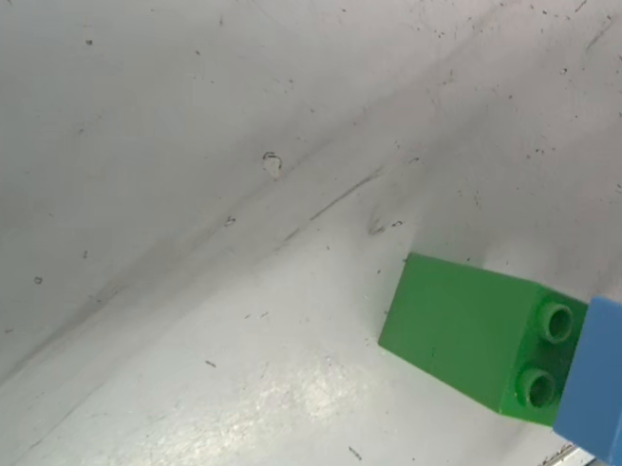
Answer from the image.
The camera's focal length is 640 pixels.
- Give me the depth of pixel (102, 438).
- roughly 20.6 centimeters
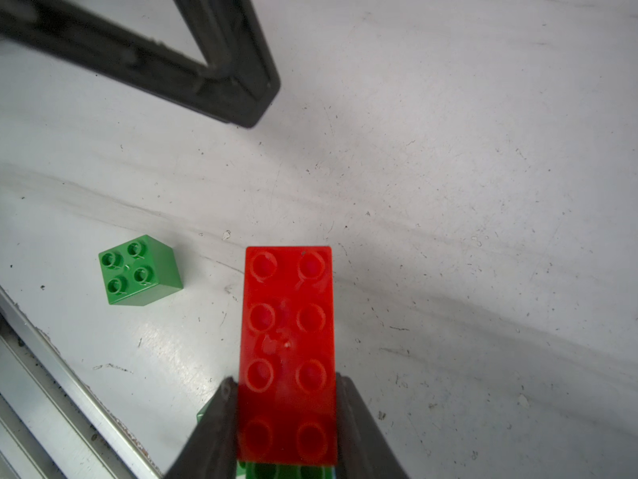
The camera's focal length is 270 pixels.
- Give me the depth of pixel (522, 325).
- roughly 20.9 centimeters
